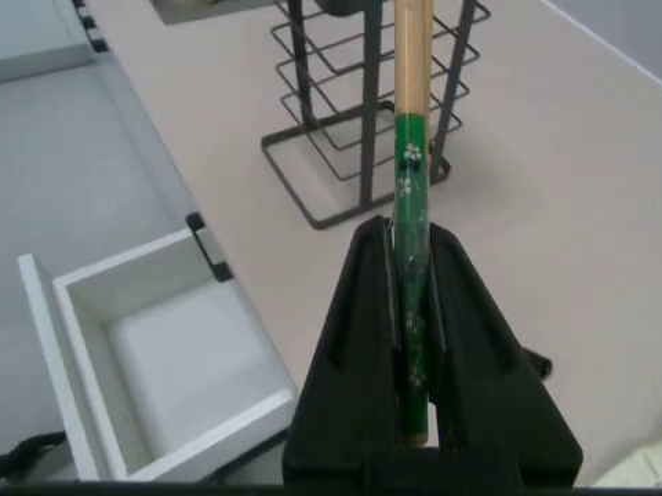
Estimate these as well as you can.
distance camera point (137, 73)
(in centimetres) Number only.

53.7

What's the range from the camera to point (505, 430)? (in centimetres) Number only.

7.0

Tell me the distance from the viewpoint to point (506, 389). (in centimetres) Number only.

7.7

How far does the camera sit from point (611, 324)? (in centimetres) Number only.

41.9

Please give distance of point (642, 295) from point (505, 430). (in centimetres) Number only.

47.7

